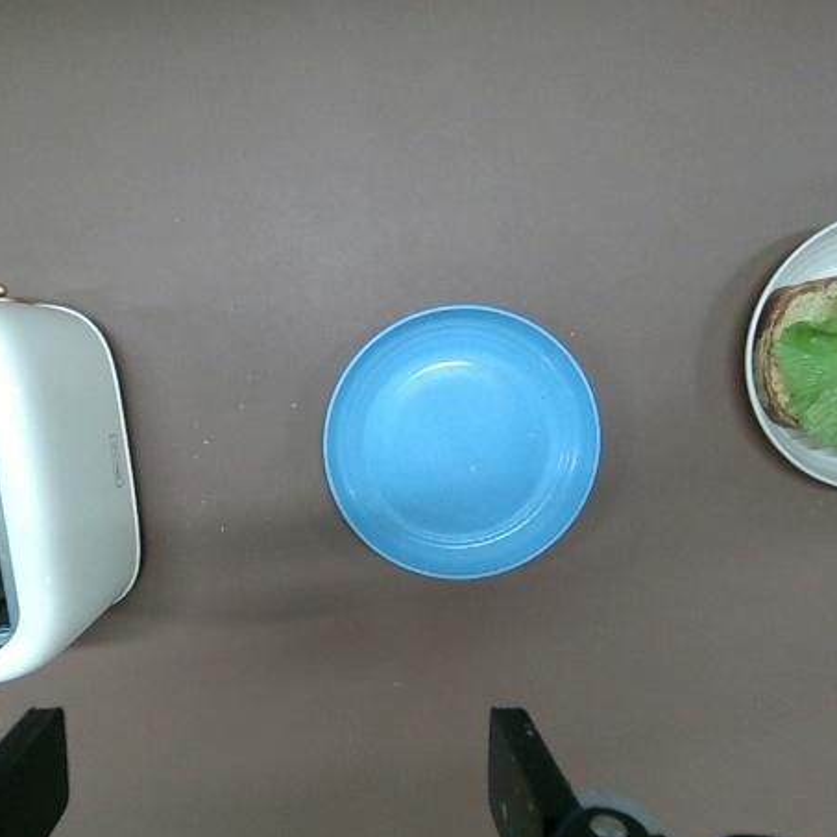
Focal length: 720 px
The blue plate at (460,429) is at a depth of 533 mm.
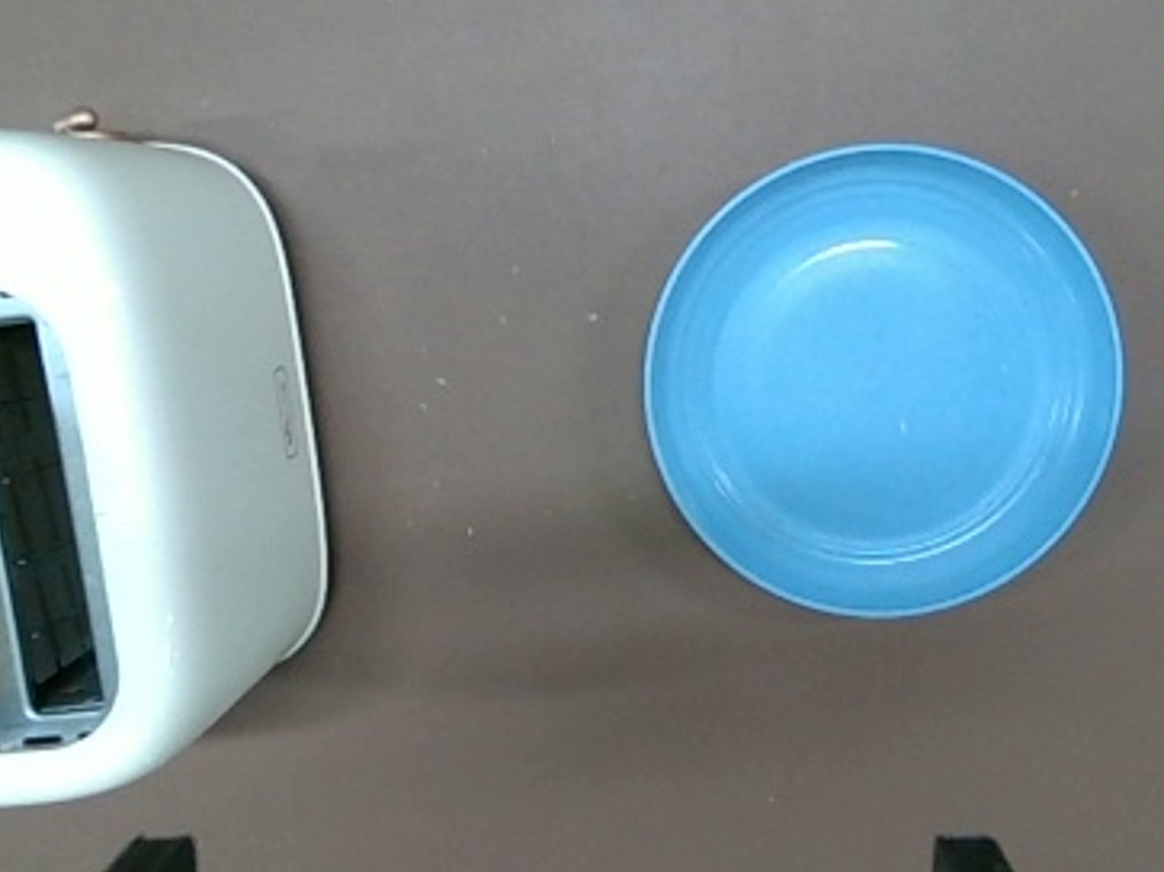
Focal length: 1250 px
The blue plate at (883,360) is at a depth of 535 mm.
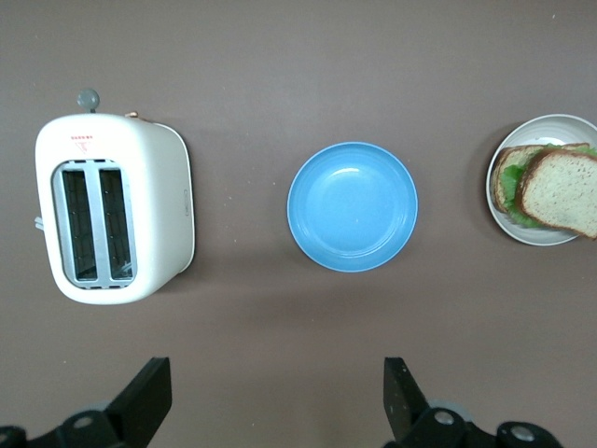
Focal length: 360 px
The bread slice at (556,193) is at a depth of 509 mm.
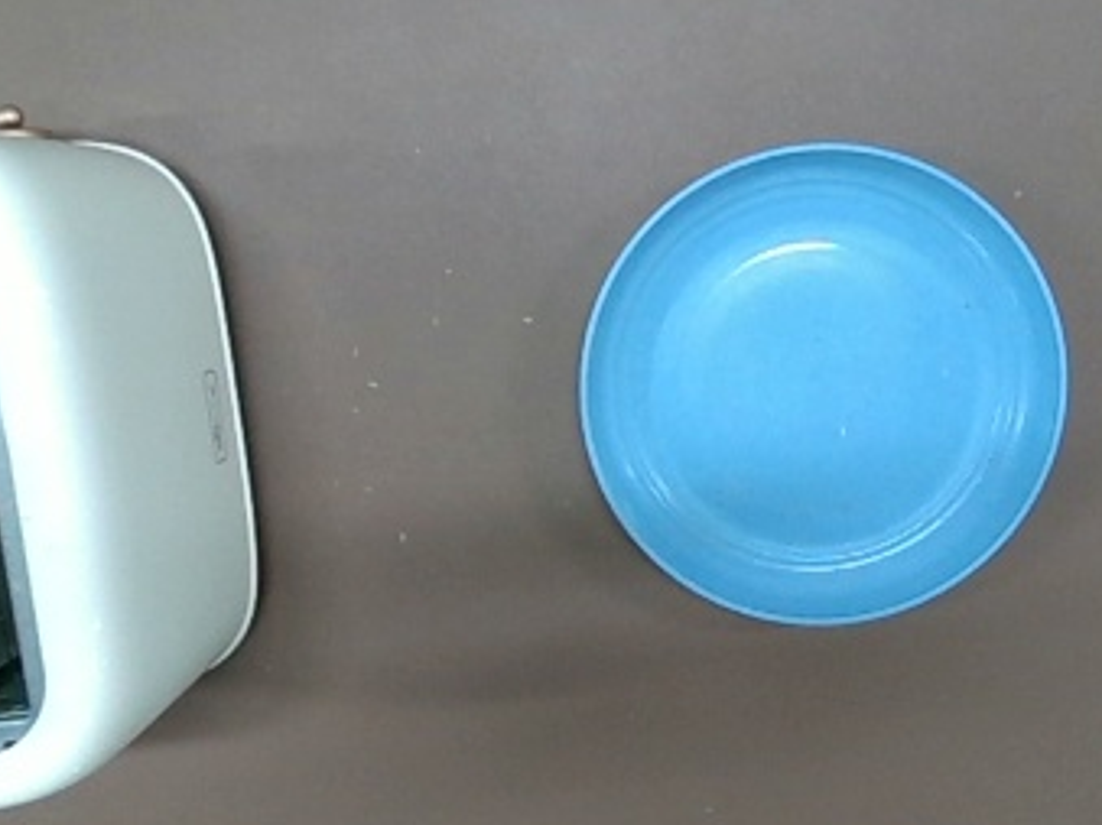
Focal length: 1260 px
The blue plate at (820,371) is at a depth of 533 mm.
